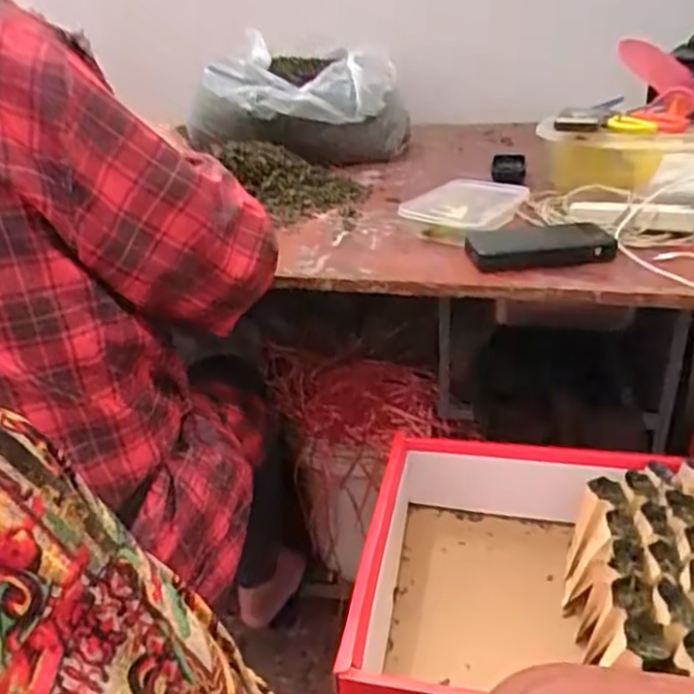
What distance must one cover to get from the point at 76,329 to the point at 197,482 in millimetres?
229

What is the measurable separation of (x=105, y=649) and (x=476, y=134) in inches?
47.62

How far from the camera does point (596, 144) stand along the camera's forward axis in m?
0.842

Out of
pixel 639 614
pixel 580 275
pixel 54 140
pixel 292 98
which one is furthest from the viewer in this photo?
pixel 292 98

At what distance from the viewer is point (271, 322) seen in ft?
4.084

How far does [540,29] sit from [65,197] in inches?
25.13

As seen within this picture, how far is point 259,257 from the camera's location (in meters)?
0.655

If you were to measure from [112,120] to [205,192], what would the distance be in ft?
0.311

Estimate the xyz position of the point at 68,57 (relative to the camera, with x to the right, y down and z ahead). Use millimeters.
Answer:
(-204, -212, 511)

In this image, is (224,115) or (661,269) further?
(224,115)

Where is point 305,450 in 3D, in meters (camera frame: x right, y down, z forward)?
(-0.067, 0.169, 1.142)

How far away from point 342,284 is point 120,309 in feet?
0.841

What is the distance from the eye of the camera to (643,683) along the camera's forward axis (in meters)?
0.442

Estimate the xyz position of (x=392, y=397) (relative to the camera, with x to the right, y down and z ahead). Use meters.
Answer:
(0.069, 0.078, 1.075)

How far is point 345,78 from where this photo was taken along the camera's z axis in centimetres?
108.9

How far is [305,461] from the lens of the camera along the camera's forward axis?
3.784 ft

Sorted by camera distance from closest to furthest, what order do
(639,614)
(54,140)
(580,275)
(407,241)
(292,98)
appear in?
(54,140) → (639,614) → (580,275) → (407,241) → (292,98)

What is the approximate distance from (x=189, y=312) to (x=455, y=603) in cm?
39.8

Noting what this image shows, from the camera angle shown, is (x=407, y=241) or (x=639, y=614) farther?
(x=407, y=241)

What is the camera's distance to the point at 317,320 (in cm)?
119.1

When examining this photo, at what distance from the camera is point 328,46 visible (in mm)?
1073

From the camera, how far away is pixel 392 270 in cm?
75.8

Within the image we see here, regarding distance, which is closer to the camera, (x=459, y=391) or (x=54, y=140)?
(x=54, y=140)
